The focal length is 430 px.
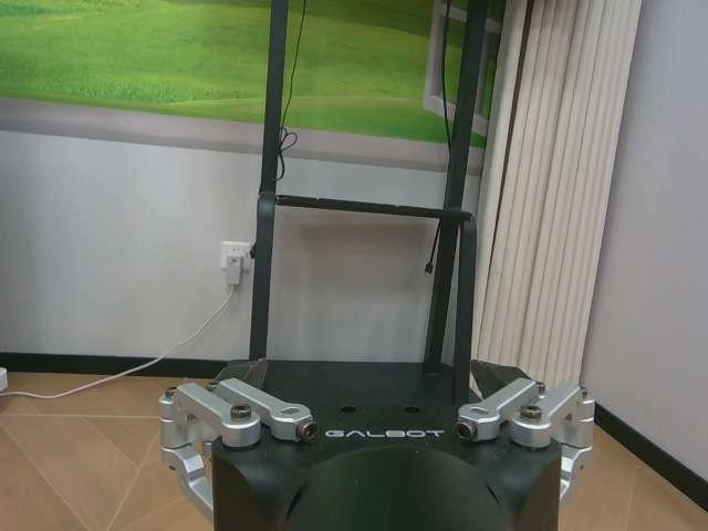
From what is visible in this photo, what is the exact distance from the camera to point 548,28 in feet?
3.734

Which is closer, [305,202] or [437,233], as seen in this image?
[305,202]

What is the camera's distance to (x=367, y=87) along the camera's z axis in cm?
124.7

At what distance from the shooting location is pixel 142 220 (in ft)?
4.066

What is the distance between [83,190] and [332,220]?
0.703 m

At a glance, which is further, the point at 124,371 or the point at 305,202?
the point at 124,371

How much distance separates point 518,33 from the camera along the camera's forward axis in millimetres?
1139

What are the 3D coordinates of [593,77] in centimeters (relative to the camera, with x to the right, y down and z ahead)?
(67.3, -52.5, 117.7)

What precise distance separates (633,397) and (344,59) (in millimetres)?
1236

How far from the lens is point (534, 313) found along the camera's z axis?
4.231ft

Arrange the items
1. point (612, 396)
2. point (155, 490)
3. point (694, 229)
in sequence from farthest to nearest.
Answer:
point (612, 396) > point (694, 229) > point (155, 490)

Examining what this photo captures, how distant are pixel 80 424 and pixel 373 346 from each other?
2.714ft

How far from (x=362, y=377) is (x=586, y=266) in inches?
29.24

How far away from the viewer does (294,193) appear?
128.1 cm

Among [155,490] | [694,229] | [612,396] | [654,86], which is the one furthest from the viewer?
[612,396]

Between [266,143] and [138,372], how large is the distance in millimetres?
792

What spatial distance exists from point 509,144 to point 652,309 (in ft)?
1.897

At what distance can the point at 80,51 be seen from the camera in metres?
1.133

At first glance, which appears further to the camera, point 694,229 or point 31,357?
point 31,357

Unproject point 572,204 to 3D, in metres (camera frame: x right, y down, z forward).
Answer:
(0.645, -0.187, 1.238)

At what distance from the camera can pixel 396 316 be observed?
1398 mm

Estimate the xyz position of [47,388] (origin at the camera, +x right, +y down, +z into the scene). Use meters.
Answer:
(-0.834, 0.332, 1.191)

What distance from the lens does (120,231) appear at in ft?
4.059
